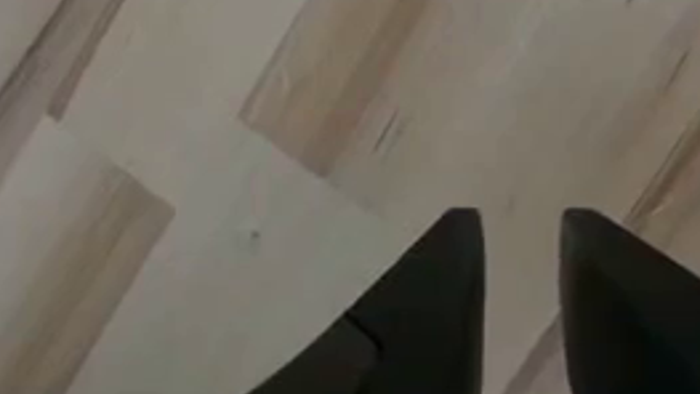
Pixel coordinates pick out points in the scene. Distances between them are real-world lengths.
1. Can you estimate how far the spot at (113, 347) is from the spot at (672, 25)? Round it.
About 17 centimetres
2. Which is the more faraway one, the spot at (147, 320) or the spot at (672, 25)?
The spot at (147, 320)
3. Which is at a greater distance from the camera, the spot at (113, 347) or the spot at (674, 150)?
The spot at (113, 347)
4. Give me the range from the camera to the spot at (381, 59). Round it.
About 21 centimetres
5. How far is the spot at (38, 302) from me, looking through this camera? Round it.
About 25 centimetres
6. If you measured straight from the spot at (38, 302) to the spot at (14, 6) with a ruler, what would you get? Round it.
About 8 centimetres
